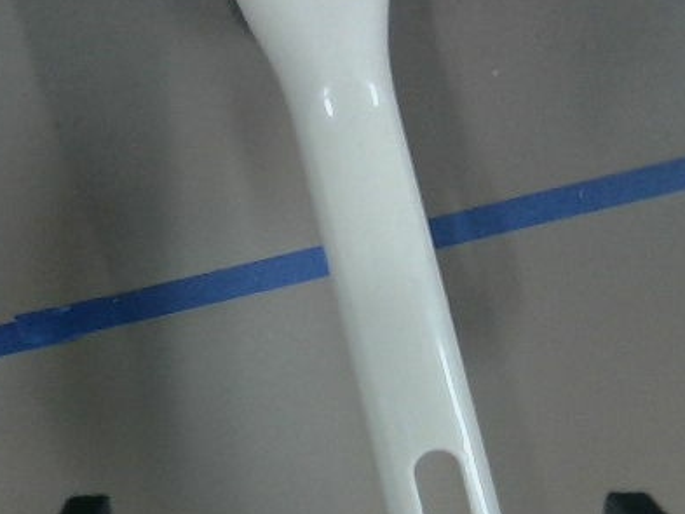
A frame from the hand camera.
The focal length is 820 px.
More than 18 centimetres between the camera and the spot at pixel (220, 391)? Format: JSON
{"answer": true}
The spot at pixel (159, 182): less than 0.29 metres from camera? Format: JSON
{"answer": true}
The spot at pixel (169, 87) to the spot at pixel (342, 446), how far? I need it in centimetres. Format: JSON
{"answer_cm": 12.5}
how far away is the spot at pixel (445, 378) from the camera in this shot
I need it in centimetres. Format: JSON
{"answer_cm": 17.5}
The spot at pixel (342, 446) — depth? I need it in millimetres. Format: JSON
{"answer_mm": 264}
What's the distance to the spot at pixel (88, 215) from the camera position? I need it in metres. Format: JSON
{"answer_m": 0.234}
